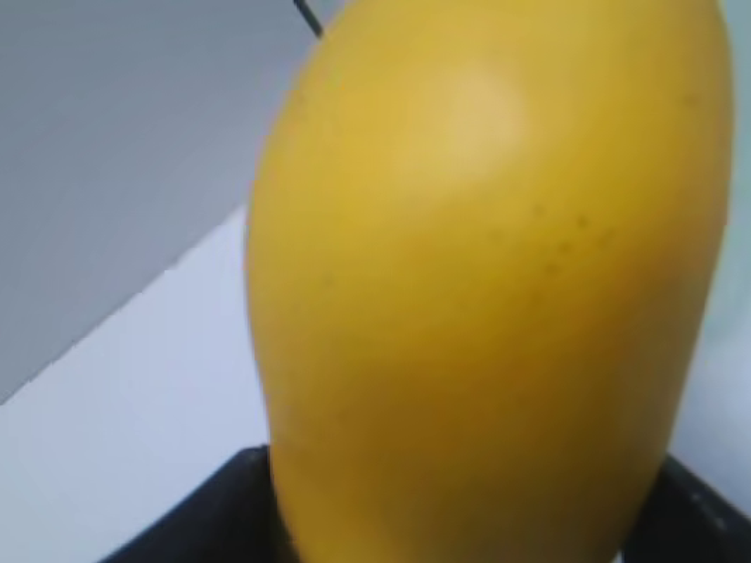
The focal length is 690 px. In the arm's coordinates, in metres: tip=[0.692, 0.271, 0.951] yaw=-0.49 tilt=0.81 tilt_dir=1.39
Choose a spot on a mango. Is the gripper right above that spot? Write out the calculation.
Mango: pixel (491, 311)
Going straight down, the gripper lands at: (450, 517)
Gap right in the image ≈ 0.021 m
Gap up in the image ≈ 0.014 m
Image right, in the arm's axes = (cos(yaw), sin(yaw)) = (cos(-0.49), sin(-0.49)) = (0.882, -0.471)
Image up, in the arm's axes = (-sin(yaw), cos(yaw)) = (0.471, 0.882)
Move = gap right * image right + gap up * image up = 0.021 * (0.882, -0.471) + 0.014 * (0.471, 0.882) = (0.025, 0.002) m
Goal = tip + move = (0.692, 0.271) + (0.025, 0.002) = (0.717, 0.273) m
Length of the move = sqrt(0.025^2 + 0.002^2) = 0.025 m
Lined up (within 0.02 m)? 0.025 >= 0.02, so no
